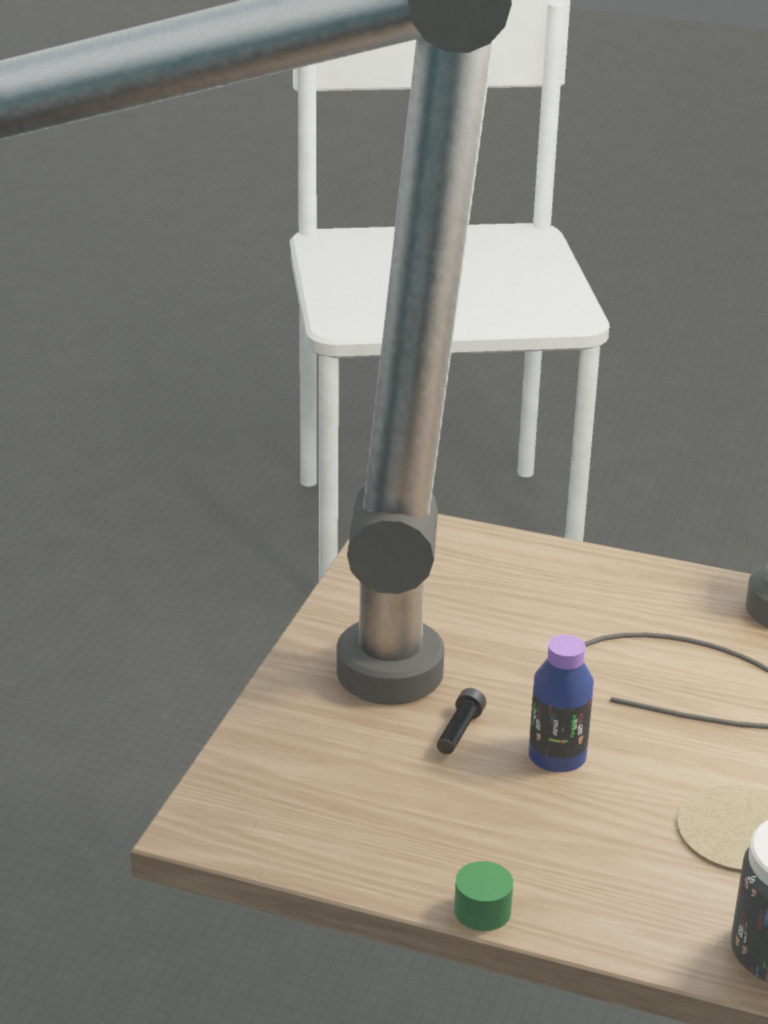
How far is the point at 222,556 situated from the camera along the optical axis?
2906 mm

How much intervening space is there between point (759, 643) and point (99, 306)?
232.0 centimetres

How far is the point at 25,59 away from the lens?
4.375 ft

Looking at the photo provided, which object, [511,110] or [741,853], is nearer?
[741,853]

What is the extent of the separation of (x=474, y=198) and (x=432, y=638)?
2.816 m

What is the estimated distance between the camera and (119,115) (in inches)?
186.95

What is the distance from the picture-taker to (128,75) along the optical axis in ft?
4.315

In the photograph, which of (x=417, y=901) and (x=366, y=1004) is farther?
(x=366, y=1004)

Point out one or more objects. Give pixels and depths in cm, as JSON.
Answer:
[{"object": "bottle", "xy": [561, 707], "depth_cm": 146.7}]

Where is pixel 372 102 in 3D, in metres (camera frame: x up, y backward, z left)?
(1.107, -4.877, 0.031)

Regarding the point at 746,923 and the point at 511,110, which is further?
the point at 511,110

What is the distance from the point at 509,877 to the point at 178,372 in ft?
7.353

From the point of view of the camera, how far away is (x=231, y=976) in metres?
2.119

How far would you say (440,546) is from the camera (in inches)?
70.96

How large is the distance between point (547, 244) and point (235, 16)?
159.8 cm

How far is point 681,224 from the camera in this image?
416.3 centimetres

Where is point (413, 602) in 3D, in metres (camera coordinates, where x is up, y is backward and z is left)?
(-0.078, -1.550, -0.025)

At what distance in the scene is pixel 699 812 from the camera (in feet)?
4.774
